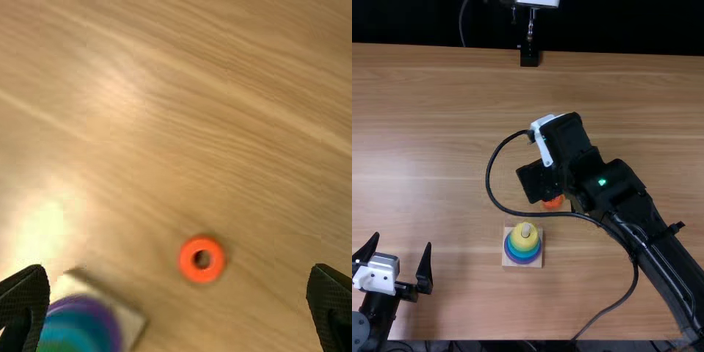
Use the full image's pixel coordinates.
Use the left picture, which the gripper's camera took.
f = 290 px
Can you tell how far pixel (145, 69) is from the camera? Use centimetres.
About 29.2 centimeters.
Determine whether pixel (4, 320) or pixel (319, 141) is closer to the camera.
Pixel (4, 320) is closest.
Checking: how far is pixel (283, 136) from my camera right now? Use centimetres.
I'd estimate 28.6 centimeters.
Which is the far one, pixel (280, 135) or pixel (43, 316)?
Pixel (280, 135), by depth.
